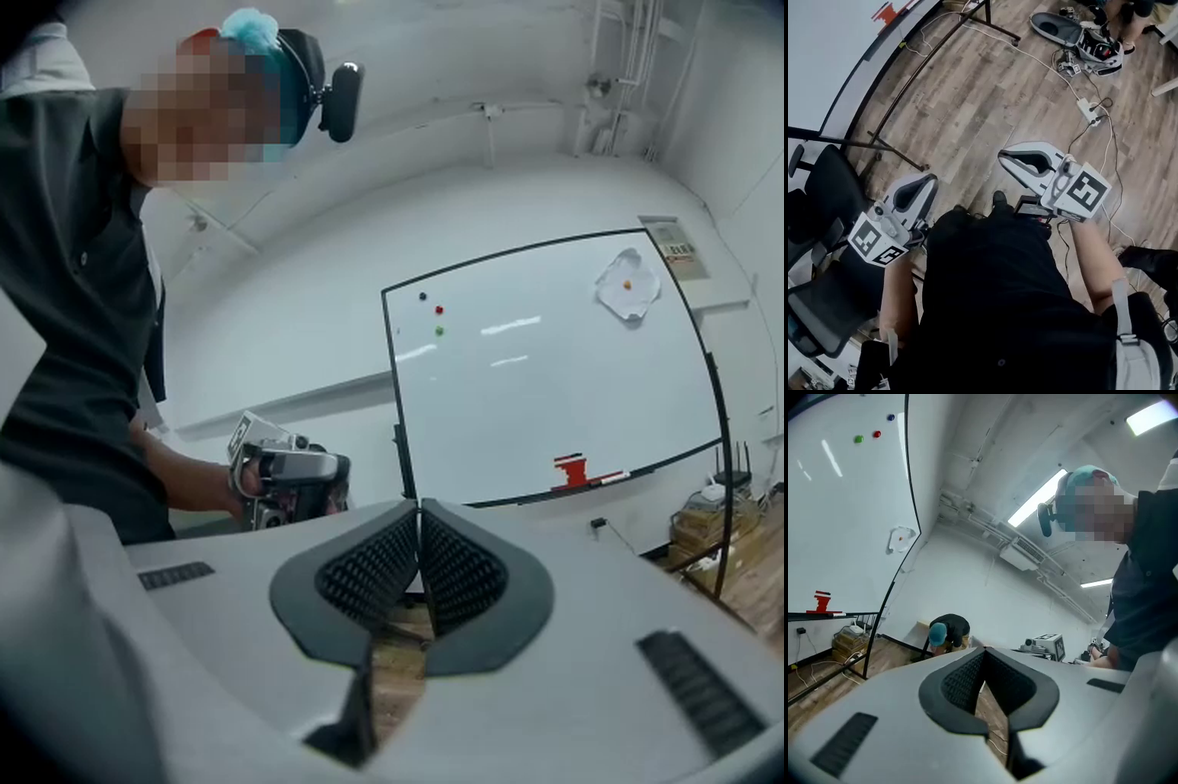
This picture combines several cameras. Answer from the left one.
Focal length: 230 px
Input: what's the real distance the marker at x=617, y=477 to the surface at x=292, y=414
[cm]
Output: Approximately 183.6cm.
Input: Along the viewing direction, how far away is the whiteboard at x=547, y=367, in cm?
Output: Approximately 64.9cm.
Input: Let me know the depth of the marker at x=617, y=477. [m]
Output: Approximately 0.499m.
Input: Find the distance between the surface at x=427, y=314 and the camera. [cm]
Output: Approximately 85.2cm.
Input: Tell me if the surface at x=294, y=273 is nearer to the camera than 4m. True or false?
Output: True.
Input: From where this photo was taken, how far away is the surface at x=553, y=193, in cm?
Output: Approximately 105.4cm.
